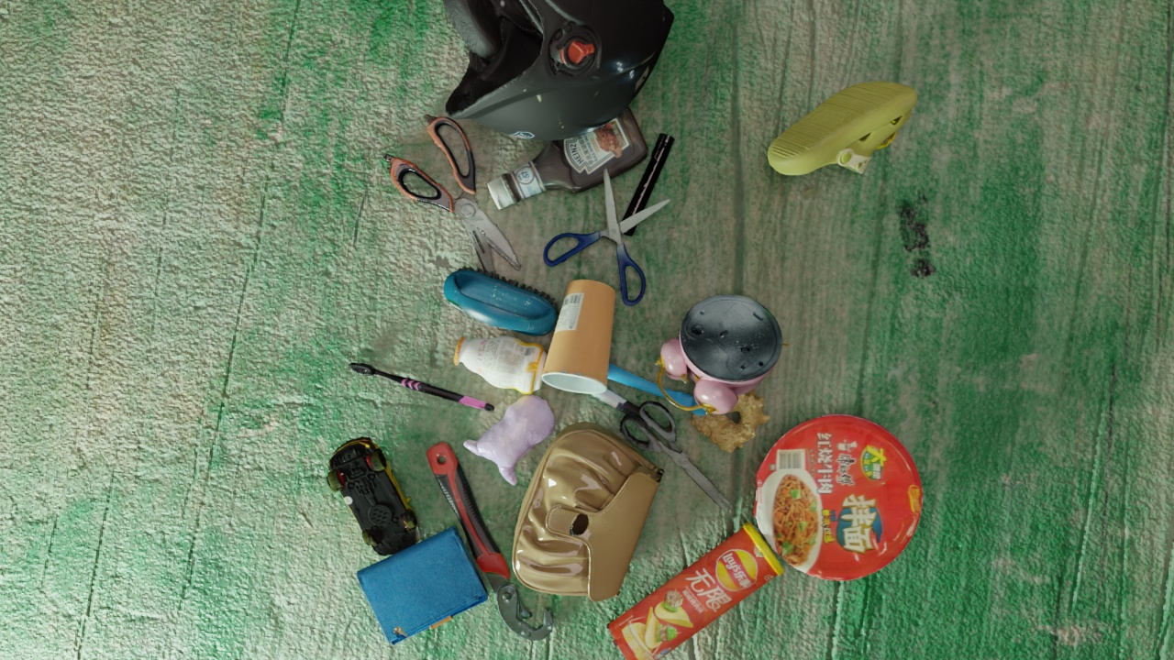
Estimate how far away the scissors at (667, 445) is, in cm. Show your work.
Opposite edges: (619, 423), (731, 504)
True span across the view ≈ 16.7 cm
Span in pixels = √((731 - 619)² + (504 - 423)²) = 138 px
Focal length ≈ 840 px
Depth = focal length × true span / span in pixels = 840 × 16.7 / 138 = 101.7 cm
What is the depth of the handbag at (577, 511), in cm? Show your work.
Opposite edges: (602, 427), (541, 593)
True span across the view ≈ 20.9 cm
Span in pixels = √((602 - 541)² + (593 - 427)²) = 177 px
Depth = focal length × true span / span in pixels = 840 × 20.9 / 177 = 99.2 cm
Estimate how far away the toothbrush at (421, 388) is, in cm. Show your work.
Opposite edges: (349, 364), (494, 409)
True span across the view ≈ 18.8 cm
Span in pixels = √((494 - 349)² + (409 - 364)²) = 152 px
Depth = focal length × true span / span in pixels = 840 × 18.8 / 152 = 103.9 cm
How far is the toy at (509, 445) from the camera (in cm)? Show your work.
Opposite edges: (543, 399), (492, 462)
True span across the view ≈ 9.9 cm
Span in pixels = √((543 - 492)² + (462 - 399)²) = 81 px
Depth = focal length × true span / span in pixels = 840 × 9.9 / 81 = 102.7 cm
